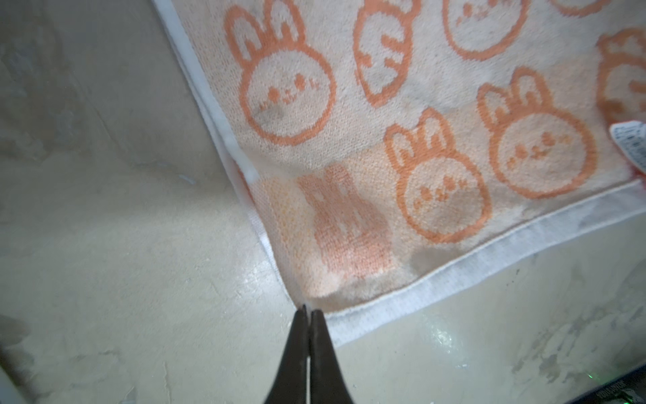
(1) What distance separates the spot at (355, 193) from the camera? (in cm)
Solution: 12.3 centimetres.
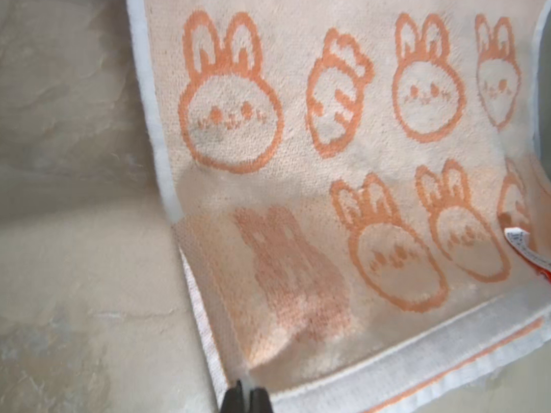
(2) What distance separates the spot at (34, 272) from the camera? (in cm)
Solution: 13.1 centimetres.
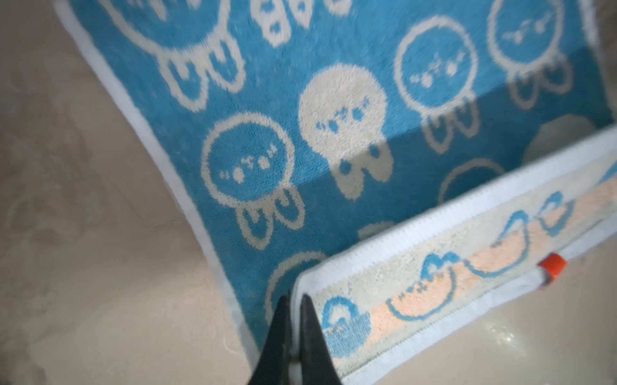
(3) What distance separates the spot at (154, 97) from the camera? (in cm)
Solution: 11.1 centimetres.
